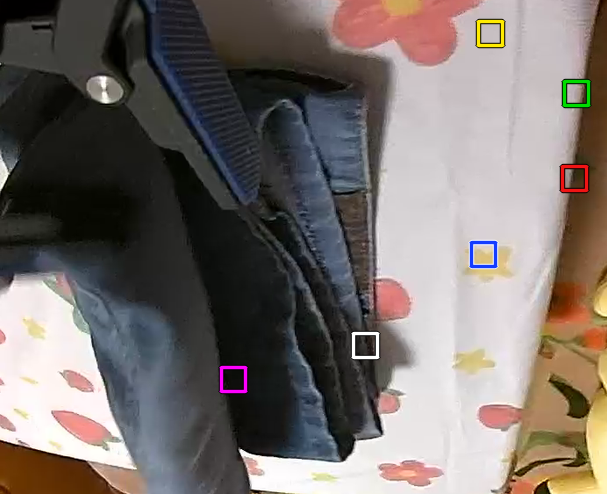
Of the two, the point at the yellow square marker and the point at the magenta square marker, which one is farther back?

The point at the magenta square marker

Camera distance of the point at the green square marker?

17.7 centimeters

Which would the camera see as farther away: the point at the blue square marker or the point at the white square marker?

The point at the white square marker

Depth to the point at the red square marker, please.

43.4 centimeters

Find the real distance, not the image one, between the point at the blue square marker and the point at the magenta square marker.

14.5 centimeters

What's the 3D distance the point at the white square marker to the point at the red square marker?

27.1 centimeters

